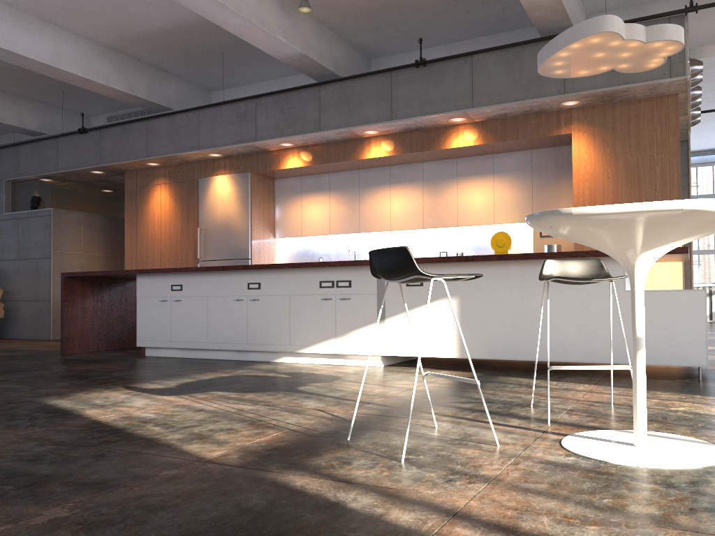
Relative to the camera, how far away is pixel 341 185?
348 inches

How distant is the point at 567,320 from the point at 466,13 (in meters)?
4.29

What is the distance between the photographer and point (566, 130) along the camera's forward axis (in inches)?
272

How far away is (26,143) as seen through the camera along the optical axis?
10.2 m

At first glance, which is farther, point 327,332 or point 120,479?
point 327,332

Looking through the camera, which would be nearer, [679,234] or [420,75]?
[679,234]

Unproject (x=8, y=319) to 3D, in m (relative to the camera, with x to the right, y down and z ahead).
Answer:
(-6.37, 0.64, 10.51)

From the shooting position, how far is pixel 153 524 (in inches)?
67.4

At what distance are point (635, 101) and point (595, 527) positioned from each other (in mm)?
5956

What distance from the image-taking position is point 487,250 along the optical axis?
8.11 m

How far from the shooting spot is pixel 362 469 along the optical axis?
2.24 m

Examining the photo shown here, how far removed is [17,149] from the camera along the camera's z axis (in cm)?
1050

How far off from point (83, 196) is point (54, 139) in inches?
44.1

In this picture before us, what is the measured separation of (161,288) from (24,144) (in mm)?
5556

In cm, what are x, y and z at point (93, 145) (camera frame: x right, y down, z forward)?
(-453, -212, 965)

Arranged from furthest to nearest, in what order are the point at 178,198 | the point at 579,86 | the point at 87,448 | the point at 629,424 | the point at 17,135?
the point at 17,135, the point at 178,198, the point at 579,86, the point at 629,424, the point at 87,448

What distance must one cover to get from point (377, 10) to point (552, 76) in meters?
2.53

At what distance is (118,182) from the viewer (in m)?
10.9

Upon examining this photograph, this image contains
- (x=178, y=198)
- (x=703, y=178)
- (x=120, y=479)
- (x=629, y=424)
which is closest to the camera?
(x=120, y=479)

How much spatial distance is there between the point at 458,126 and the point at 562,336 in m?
3.55

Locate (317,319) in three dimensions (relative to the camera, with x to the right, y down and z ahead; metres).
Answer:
(-0.63, 0.36, 5.84)

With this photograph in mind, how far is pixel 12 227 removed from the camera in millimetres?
10517
